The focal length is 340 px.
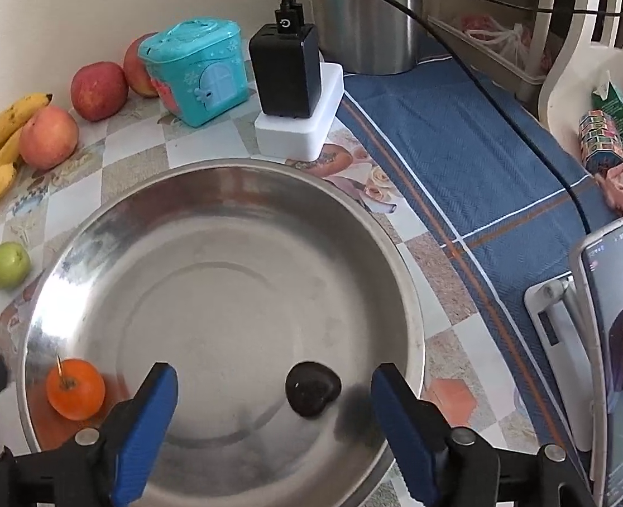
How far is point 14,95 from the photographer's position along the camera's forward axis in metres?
0.298

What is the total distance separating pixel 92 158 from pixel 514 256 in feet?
1.232

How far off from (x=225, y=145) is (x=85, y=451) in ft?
0.853

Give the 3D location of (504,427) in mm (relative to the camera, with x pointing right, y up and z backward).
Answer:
(108, -90, -147)

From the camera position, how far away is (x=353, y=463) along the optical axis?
0.130 m

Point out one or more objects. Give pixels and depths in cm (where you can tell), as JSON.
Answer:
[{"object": "steel basin", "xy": [217, 186], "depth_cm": 21.7}, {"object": "dark plum-like fruit", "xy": [312, 387], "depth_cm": 14.9}, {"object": "black charger", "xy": [286, 70], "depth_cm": 20.4}, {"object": "phone", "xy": [622, 353]}, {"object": "orange", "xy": [75, 388], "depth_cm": 14.2}]

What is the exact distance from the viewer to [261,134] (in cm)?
24.6

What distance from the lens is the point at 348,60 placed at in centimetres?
32.2

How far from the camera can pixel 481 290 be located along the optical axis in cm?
19.2

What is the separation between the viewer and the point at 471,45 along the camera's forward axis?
1.244 feet

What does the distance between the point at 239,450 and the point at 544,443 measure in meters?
0.171

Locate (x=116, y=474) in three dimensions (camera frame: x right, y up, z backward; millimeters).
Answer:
(-42, -48, -54)

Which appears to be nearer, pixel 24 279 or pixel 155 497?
pixel 155 497

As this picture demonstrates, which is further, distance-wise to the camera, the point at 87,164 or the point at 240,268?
the point at 87,164

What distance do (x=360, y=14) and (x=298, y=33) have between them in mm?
155

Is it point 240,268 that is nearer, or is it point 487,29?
point 240,268

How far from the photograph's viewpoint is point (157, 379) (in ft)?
0.306

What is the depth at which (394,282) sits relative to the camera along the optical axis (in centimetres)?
16.4
